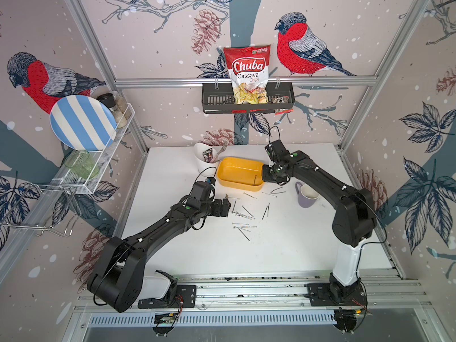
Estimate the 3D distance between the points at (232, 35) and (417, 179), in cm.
90.4
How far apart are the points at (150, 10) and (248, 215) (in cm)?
91.0
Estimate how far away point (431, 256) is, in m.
0.726
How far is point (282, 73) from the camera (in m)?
0.962
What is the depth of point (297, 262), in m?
0.835
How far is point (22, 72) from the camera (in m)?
0.576
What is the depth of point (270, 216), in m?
0.961
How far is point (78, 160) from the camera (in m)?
0.701
